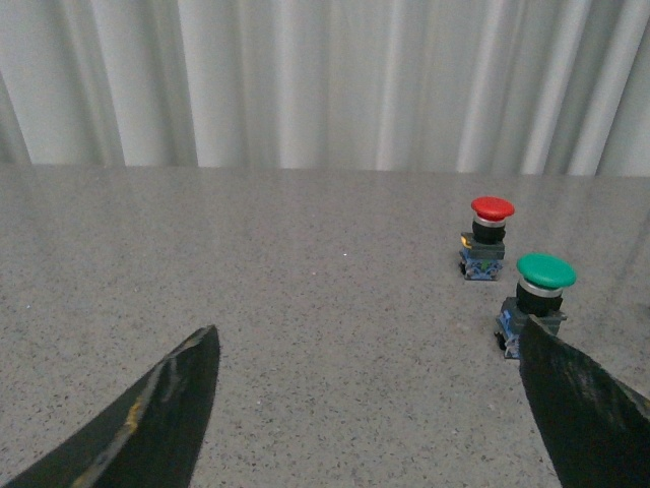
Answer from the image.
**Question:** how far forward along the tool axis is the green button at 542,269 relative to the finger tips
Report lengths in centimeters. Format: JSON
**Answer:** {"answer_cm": 15.0}

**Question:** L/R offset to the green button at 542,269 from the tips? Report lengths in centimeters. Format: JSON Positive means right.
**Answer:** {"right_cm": 13.8}

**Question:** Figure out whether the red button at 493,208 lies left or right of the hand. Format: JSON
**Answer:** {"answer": "right"}

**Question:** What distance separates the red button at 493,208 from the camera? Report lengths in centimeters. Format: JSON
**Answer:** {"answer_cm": 36.3}

